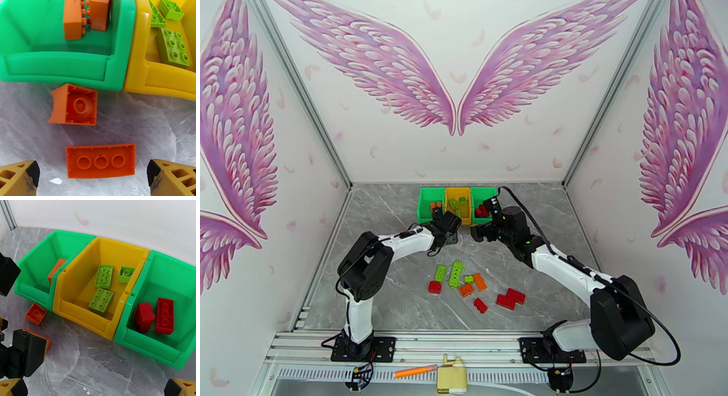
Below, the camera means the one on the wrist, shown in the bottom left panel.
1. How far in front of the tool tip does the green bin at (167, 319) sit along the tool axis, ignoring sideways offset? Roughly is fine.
17 centimetres.
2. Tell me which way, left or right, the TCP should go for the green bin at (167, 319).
Right.
